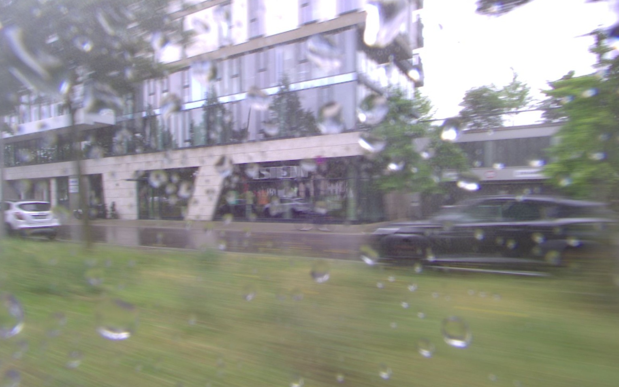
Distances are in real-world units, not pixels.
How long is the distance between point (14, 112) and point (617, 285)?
11.7 metres

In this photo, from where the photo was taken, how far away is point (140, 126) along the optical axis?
104ft

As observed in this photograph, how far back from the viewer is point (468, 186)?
92.2 feet

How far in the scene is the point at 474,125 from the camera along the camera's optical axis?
30.0m

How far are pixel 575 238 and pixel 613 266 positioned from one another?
246 centimetres

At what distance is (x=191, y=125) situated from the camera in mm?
25962

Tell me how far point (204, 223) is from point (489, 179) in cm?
1857

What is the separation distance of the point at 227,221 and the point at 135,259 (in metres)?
16.5

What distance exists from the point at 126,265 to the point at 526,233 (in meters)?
6.85

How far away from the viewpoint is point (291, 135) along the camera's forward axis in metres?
22.3

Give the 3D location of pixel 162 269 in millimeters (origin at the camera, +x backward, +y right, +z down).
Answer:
(-6635, -2501, 1244)

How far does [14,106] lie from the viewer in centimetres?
905

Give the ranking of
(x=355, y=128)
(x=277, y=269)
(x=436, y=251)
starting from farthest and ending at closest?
(x=355, y=128)
(x=436, y=251)
(x=277, y=269)

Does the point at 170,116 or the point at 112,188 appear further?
the point at 112,188

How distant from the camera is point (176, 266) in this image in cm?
666

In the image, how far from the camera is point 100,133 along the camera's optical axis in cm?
3375

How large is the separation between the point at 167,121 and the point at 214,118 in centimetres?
484

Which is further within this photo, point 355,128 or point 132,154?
point 132,154

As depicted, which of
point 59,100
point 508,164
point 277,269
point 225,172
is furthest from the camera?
point 508,164

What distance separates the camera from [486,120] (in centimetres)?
2978

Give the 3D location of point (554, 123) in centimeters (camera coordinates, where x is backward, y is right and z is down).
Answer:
(-3080, 1829, -501)

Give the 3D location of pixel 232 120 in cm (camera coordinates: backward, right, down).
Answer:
(-2427, -474, -431)
